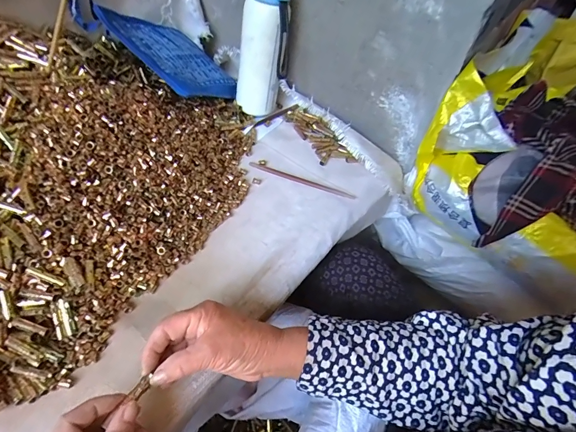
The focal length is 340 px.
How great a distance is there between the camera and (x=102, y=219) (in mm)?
412

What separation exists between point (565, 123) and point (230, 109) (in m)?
0.51

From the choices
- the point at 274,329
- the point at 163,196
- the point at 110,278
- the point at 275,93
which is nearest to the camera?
the point at 274,329

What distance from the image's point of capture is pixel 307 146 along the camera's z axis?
0.59 metres

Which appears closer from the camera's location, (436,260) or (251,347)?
(251,347)

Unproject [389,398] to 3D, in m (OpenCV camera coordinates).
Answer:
(0.097, 0.174, 0.322)

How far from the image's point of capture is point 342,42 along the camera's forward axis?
1.669ft

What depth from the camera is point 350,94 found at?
0.56 metres

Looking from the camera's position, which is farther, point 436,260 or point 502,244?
point 436,260

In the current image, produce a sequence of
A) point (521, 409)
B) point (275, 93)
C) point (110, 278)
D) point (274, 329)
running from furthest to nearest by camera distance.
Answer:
point (275, 93)
point (110, 278)
point (274, 329)
point (521, 409)

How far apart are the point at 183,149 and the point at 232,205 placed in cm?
10.6

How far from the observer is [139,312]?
0.39m

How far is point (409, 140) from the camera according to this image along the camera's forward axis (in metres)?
0.56

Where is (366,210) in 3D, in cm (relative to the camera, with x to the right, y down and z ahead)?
(12.0, -0.8, 51.4)

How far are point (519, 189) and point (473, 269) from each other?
0.18 m

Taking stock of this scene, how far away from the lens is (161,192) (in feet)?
1.48

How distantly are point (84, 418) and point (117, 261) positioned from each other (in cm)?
18.6

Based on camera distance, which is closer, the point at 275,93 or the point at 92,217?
the point at 92,217

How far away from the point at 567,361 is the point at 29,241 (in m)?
0.50

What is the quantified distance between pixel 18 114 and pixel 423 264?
2.163ft

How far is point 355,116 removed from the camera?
1.911 feet

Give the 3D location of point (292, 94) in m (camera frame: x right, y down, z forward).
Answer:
(0.007, -0.211, 0.589)

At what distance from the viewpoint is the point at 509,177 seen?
45.3 cm
